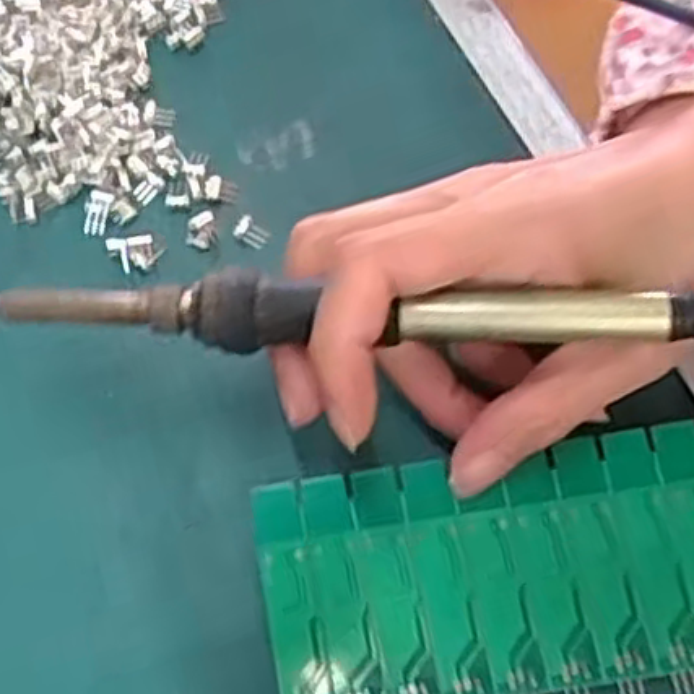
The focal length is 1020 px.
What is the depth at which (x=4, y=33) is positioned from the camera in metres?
0.34

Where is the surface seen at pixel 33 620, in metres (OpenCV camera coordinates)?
(-0.089, 0.077, 0.282)

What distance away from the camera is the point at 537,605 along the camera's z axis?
28.5cm

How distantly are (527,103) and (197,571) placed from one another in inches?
7.40

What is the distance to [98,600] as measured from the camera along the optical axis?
285mm

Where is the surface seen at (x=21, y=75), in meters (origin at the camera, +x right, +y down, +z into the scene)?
(-0.112, -0.093, 0.337)

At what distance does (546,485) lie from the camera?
0.963ft

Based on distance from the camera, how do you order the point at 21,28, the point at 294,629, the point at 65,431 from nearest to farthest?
the point at 294,629 → the point at 65,431 → the point at 21,28

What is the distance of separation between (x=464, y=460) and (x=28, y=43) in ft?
0.67

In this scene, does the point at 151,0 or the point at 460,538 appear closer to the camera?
the point at 460,538

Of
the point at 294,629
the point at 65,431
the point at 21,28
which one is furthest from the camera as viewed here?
the point at 21,28

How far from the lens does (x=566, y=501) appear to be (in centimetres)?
29.2

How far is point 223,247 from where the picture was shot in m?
0.33

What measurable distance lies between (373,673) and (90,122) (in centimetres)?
19.6

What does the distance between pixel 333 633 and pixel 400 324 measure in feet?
0.28

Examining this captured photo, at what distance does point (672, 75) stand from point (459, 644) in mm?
171

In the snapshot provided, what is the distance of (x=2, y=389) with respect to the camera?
0.31 m

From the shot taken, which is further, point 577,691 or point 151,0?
point 151,0

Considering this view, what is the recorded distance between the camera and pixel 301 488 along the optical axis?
288 mm

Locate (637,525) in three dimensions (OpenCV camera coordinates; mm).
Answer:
(77, 48, 291)

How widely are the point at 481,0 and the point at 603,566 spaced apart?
7.83 inches

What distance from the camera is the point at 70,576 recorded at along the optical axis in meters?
0.29
